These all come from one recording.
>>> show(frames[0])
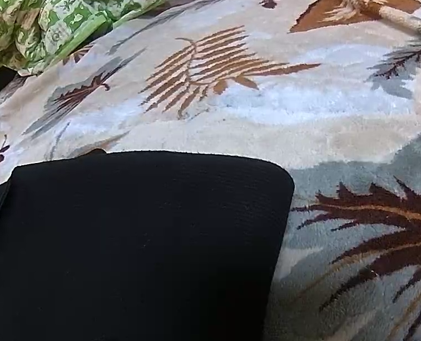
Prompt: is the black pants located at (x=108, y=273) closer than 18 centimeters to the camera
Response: yes

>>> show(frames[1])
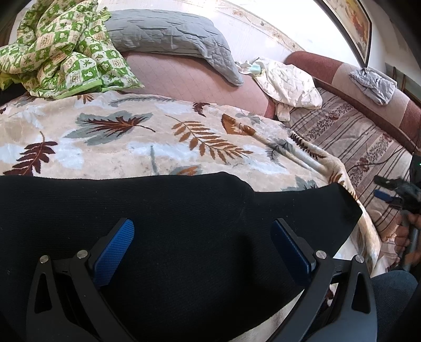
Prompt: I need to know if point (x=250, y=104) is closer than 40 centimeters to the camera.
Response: no

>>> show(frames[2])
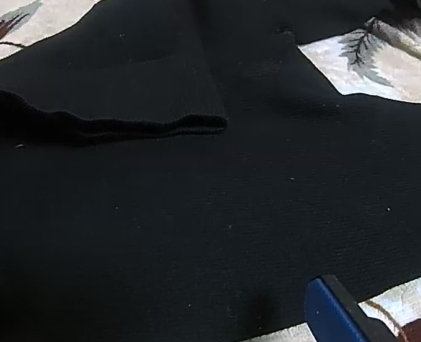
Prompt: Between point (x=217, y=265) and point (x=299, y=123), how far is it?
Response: around 9.6 centimeters

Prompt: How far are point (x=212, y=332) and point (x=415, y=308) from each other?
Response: around 9.7 centimeters

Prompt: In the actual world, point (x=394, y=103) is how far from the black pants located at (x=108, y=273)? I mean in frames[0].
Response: around 17.4 centimeters

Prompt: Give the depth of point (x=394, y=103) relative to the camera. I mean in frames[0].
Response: around 17.5 centimeters

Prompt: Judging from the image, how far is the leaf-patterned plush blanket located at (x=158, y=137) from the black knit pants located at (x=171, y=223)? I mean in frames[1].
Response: around 15.5 centimeters

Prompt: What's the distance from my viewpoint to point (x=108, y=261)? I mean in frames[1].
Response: around 6.8 centimeters

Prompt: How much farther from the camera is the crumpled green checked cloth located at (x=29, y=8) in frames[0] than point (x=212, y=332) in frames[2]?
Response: 38.7 centimeters

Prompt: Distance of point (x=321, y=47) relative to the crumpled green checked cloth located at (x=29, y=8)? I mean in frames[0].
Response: around 54.1 centimeters

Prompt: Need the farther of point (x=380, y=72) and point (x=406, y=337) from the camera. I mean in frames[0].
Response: point (x=380, y=72)

